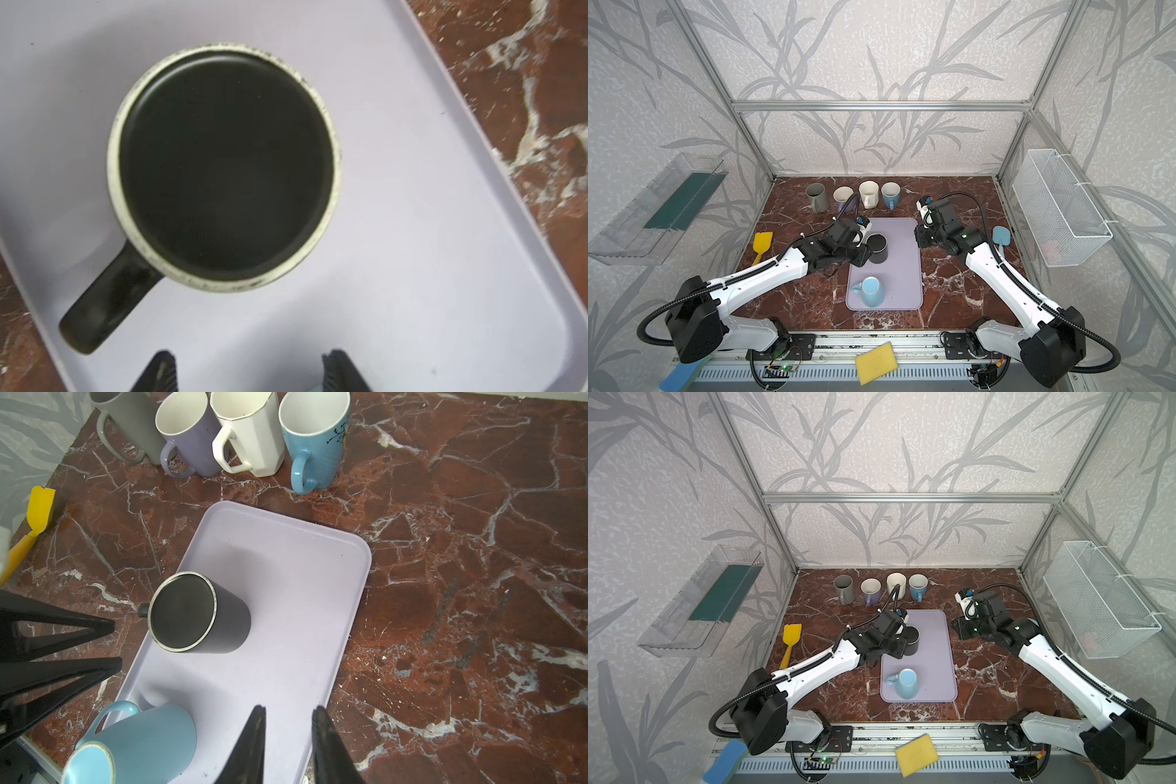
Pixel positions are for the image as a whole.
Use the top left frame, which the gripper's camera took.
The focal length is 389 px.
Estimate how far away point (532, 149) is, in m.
0.271
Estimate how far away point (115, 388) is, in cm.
19.9
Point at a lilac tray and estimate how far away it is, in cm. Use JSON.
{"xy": [418, 287], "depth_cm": 23.7}
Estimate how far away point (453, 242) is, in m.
0.246
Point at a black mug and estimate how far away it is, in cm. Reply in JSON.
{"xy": [227, 167], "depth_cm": 13.3}
